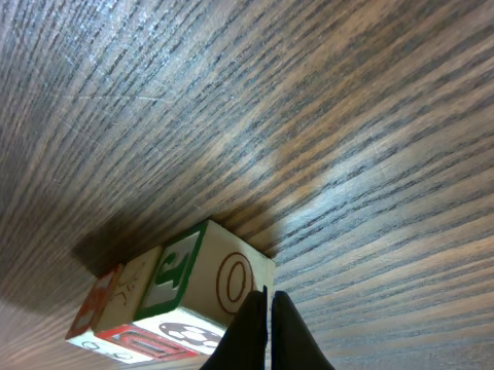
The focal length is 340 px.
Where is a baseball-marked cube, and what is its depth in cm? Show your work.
Position in the image: (211, 268)
Opposite edges: (180, 345), (235, 236)
Span in the image = sqrt((235 - 180)^2 + (345 - 236)^2) = 122 px
True span: about 3.8 cm
Depth = focal length * true span / span in the image = 340 * 3.8 / 122 = 10.6 cm
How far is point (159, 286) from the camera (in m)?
0.103
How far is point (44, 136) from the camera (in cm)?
8.9
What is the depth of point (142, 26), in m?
0.062
